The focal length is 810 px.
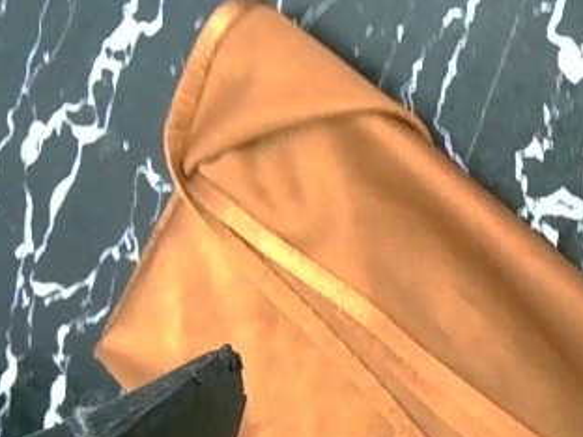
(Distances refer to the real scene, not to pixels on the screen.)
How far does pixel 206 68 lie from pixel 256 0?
29mm

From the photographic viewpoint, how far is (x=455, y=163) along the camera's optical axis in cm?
25.7

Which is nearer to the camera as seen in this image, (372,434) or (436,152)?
(436,152)

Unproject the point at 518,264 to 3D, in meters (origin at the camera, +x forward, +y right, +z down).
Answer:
(0.237, 0.068, 0.014)

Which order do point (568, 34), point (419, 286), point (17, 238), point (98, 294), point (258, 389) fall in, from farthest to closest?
point (17, 238), point (98, 294), point (258, 389), point (419, 286), point (568, 34)

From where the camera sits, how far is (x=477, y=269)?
0.25 metres

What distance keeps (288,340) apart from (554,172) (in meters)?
0.12

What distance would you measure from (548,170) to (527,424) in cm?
8.1

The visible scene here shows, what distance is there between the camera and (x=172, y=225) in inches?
13.13

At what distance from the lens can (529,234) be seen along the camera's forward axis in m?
0.24

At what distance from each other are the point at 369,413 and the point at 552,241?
9.0 centimetres

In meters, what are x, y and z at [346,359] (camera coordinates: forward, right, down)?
(0.287, 0.020, 0.050)

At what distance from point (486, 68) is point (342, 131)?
0.168 ft

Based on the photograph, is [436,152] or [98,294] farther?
[98,294]

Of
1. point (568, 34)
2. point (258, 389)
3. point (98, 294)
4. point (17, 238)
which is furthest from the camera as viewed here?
point (17, 238)

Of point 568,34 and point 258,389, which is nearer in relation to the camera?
point 568,34

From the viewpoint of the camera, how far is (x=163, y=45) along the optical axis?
34.7 cm

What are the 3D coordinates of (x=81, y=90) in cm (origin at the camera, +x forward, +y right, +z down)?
(37.7, -8.5, -5.3)

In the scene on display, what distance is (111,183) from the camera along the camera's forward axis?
0.37 meters

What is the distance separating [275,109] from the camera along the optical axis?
0.28 metres

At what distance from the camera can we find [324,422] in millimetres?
295

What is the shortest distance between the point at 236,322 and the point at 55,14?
16.4cm

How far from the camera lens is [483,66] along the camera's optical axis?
0.26 meters
